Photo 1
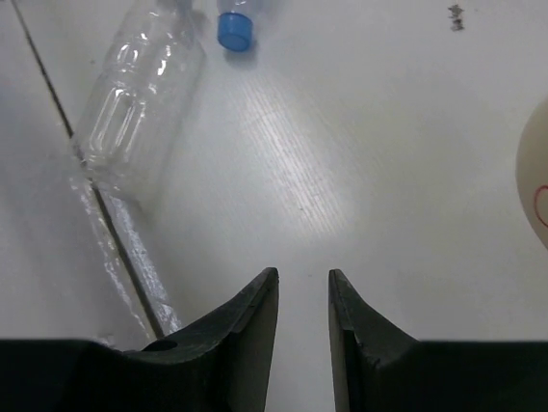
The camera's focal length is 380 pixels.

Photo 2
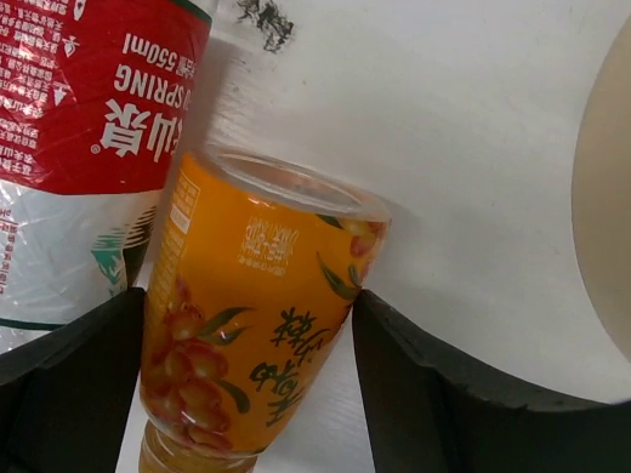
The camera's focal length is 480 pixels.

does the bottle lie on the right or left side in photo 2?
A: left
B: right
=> A
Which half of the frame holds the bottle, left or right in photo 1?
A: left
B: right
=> A
